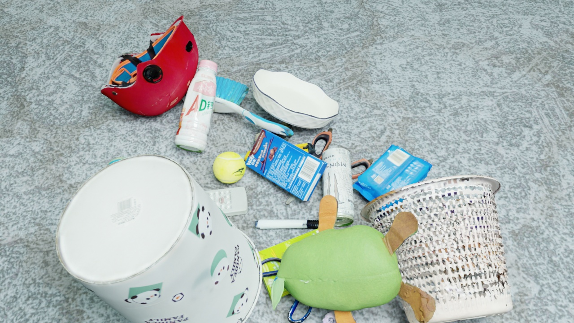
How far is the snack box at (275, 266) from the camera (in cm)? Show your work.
Edges: (259, 254), (319, 231)
True size: about 11.5 cm
Apparent size = sqrt((319 - 259)^2 + (254 - 231)^2) = 64 px
Focal length: about 410 px
Distance = focal length * true size / apparent size = 410 * 11.5 / 64 = 73.7 cm
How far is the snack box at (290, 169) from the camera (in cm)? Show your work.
Edges: (252, 147), (317, 183)
True size: about 14.8 cm
Apparent size = sqrt((317 - 252)^2 + (183 - 147)^2) = 74 px
Distance = focal length * true size / apparent size = 410 * 14.8 / 74 = 82.0 cm
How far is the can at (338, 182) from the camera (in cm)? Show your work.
Edges: (336, 147), (340, 226)
True size: about 15.3 cm
Apparent size = sqrt((340 - 336)^2 + (226 - 147)^2) = 79 px
Distance = focal length * true size / apparent size = 410 * 15.3 / 79 = 79.4 cm
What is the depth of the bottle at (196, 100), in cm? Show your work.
Edges: (207, 59), (189, 150)
True size: about 20.1 cm
Apparent size = sqrt((207 - 189)^2 + (150 - 59)^2) = 93 px
Distance = focal length * true size / apparent size = 410 * 20.1 / 93 = 88.6 cm
